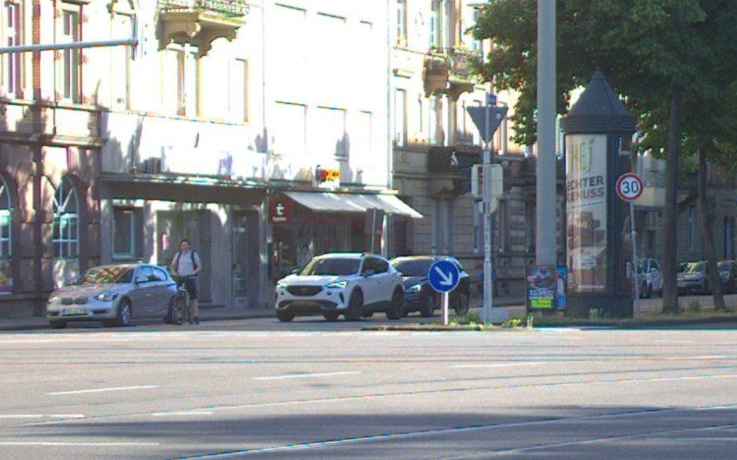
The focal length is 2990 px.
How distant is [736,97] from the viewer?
74309 millimetres

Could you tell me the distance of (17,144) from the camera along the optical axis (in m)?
71.9

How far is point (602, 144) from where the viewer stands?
6508cm

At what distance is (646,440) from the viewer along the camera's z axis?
20.0 metres

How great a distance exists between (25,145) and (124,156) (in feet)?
17.0

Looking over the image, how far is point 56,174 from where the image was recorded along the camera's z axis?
2900 inches

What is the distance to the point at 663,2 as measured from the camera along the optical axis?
66095 mm

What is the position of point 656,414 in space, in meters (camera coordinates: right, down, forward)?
(2.21, 1.40, 22.87)

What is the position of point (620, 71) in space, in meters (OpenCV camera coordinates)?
(5.92, -3.72, 70.26)

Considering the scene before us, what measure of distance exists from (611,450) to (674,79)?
52126 millimetres

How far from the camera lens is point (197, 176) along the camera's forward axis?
79.1 m

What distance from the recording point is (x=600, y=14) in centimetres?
7060

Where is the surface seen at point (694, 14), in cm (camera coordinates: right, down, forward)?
(735, -484, 6727)

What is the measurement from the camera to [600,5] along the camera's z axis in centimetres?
6857
